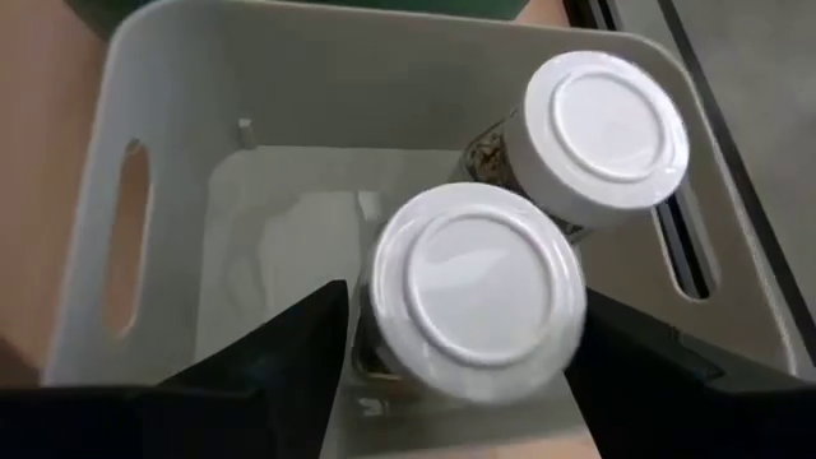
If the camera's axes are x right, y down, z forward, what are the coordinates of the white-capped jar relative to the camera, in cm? (1.3, 1.1, 8.0)
